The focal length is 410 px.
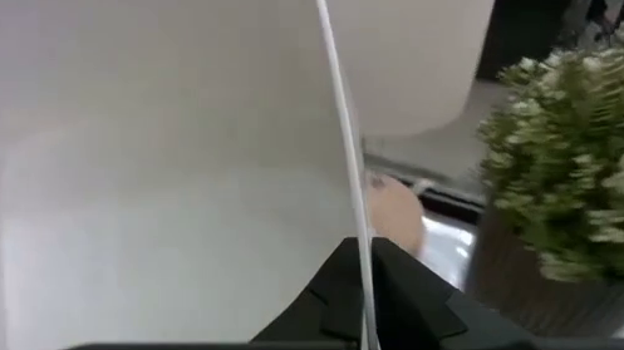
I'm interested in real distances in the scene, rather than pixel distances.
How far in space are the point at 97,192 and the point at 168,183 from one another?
0.037 meters

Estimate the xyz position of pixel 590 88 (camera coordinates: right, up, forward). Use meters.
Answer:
(0.154, 0.048, 0.217)

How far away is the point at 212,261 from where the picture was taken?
192 mm

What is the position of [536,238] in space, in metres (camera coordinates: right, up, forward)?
(0.132, -0.037, 0.230)

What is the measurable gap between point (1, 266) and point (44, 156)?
59 mm

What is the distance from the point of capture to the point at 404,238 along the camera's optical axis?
345 mm

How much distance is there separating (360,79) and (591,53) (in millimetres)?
132

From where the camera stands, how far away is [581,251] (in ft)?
0.713

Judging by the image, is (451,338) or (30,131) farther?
(30,131)

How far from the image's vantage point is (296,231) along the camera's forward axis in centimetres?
18.3

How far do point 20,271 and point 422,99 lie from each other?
0.233 m

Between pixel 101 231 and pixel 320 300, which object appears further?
pixel 101 231

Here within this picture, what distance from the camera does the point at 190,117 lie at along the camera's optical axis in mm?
200

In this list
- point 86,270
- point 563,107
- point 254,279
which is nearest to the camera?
point 254,279

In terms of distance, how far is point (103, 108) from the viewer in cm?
20.2

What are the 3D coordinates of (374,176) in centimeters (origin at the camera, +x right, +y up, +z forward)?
(6.0, -0.1, 38.9)

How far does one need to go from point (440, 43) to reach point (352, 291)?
193 mm

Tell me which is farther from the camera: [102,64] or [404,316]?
[102,64]

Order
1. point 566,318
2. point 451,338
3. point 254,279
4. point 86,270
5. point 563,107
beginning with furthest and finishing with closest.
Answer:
point 566,318 > point 563,107 > point 86,270 > point 254,279 > point 451,338

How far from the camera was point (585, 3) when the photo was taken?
239.8 cm

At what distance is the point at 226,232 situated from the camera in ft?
0.634

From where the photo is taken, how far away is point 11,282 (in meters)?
0.208

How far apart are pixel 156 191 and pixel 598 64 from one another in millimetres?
244
